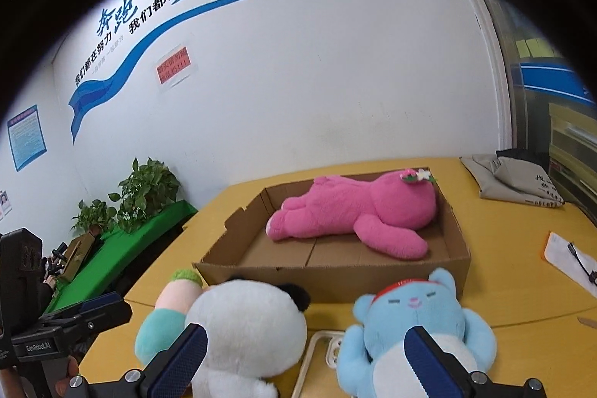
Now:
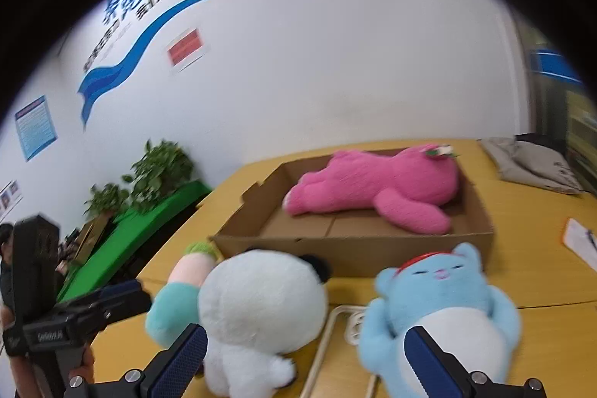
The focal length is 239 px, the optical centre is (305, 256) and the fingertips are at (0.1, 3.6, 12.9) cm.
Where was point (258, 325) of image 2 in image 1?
[241, 352]
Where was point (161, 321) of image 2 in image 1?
[149, 346]
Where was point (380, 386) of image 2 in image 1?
out of view
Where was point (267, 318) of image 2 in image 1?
[249, 345]
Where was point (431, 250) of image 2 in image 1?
[406, 277]
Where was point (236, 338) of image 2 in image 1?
[220, 364]
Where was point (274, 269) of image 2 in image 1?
[256, 298]
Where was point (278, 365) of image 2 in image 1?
[261, 389]
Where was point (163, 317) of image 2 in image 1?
[151, 343]
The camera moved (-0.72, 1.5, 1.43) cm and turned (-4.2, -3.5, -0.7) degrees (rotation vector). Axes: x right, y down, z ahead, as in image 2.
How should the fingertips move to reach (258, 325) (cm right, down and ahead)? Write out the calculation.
Same point in image 1: (241, 352)
Lens distortion: small
With the camera's turn undone = (241, 352) rotated by (4.2, 3.5, 0.7) degrees = (257, 330)
Disparity in y = 330 − 325 = 5 px, too small to triangulate
Depth by eye ≈ 22.4 cm
Right of the camera ≈ -4.6 cm
Down from the camera ≈ 6.7 cm
From the fingertips = (right, down, depth) − fingertips = (-4.6, 6.7, 22.4) − (0.1, 3.6, 12.9) = (-4.7, 3.1, 9.5) cm
Would the fingertips close on that exact spot? no
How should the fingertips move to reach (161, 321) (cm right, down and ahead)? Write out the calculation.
Same point in image 1: (149, 346)
Lens distortion: too large to triangulate
Depth by eye ≈ 25.6 cm
Right of the camera ≈ -18.2 cm
Down from the camera ≈ 8.2 cm
From the fingertips = (right, down, depth) − fingertips = (-18.2, 8.2, 25.6) − (0.1, 3.6, 12.9) = (-18.3, 4.6, 12.7) cm
Would the fingertips close on that exact spot? no
